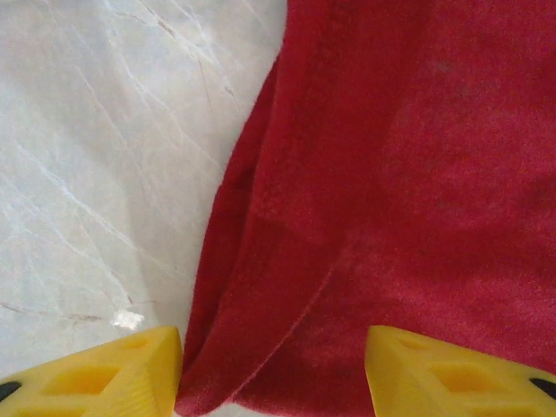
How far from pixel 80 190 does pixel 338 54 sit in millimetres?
82

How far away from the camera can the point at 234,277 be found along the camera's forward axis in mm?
99

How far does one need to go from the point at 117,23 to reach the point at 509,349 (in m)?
0.153

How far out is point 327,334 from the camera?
107 mm

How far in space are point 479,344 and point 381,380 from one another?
0.050 meters

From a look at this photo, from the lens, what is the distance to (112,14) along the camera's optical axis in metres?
0.094

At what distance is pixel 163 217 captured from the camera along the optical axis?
0.103 meters

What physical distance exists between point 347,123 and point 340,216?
0.084 ft

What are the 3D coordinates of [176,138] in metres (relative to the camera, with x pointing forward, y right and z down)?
(0.100, -0.029, -0.020)

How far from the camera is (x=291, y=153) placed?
9.5cm

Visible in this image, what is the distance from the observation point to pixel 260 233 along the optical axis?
0.098 meters

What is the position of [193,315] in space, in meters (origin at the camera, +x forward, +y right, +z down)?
(0.102, -0.025, 0.031)

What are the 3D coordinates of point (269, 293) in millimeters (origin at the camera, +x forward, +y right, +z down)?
(99, -2, 24)

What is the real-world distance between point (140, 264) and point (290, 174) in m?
0.052

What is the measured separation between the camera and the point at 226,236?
4.01 inches

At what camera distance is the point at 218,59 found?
0.098 meters

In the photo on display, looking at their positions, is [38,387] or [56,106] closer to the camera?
[38,387]

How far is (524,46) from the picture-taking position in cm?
9.8

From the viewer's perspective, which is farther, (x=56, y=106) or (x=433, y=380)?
(x=56, y=106)

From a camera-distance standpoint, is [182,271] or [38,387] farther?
[182,271]
